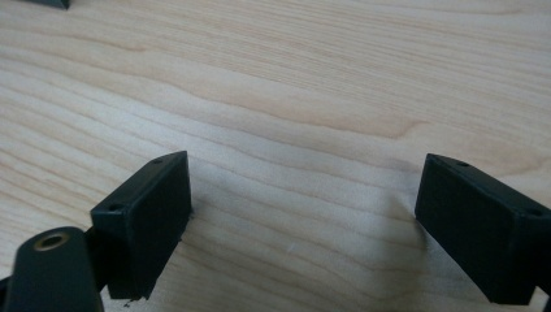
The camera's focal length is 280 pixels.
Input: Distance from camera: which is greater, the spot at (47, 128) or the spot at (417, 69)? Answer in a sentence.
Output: Measured from the camera, the farther of the spot at (47, 128) and the spot at (417, 69) is the spot at (417, 69).
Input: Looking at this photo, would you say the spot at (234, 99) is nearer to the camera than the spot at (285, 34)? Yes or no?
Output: yes
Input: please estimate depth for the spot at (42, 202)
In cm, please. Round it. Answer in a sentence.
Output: Relative to the camera, the spot at (42, 202) sits at a depth of 10 cm.
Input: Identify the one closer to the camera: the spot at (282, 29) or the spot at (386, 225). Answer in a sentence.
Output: Checking the spot at (282, 29) against the spot at (386, 225), the one with less depth is the spot at (386, 225).
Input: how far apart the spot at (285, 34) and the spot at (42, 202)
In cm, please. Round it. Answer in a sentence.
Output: The spot at (42, 202) lies at a distance from the spot at (285, 34) of about 13 cm.
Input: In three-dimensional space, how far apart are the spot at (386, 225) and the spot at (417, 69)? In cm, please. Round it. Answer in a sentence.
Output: Measured in 3D, the distance from the spot at (386, 225) to the spot at (417, 69) is 8 cm.
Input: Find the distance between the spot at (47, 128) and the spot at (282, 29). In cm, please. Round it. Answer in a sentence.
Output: Measured point to point, the spot at (47, 128) and the spot at (282, 29) are 12 cm apart.
